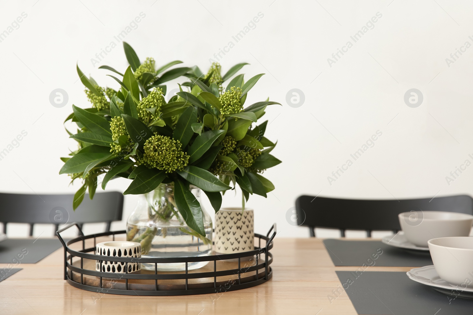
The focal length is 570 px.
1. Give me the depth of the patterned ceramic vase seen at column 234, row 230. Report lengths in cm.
105.1
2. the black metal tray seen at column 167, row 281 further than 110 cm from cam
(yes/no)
no
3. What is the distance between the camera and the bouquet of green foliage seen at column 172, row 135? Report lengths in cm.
92.3
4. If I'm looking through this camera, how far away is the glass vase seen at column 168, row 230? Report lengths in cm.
93.0
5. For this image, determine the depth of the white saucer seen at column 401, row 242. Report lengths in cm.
121.5
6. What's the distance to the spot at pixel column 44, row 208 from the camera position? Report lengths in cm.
151.5
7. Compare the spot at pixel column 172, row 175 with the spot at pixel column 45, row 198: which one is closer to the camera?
spot at pixel column 172, row 175
